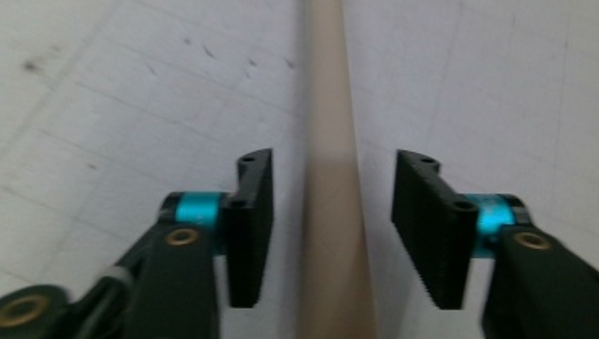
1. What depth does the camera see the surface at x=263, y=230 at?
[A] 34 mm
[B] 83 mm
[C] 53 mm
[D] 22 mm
[B] 83 mm
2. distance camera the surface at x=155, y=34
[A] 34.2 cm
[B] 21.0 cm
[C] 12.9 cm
[C] 12.9 cm
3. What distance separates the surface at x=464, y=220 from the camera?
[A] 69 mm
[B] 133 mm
[A] 69 mm
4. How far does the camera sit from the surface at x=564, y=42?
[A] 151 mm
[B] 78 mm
[A] 151 mm
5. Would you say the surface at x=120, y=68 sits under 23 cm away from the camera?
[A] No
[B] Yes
[B] Yes
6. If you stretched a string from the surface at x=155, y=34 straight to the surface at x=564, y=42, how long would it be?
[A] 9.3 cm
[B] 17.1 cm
[B] 17.1 cm
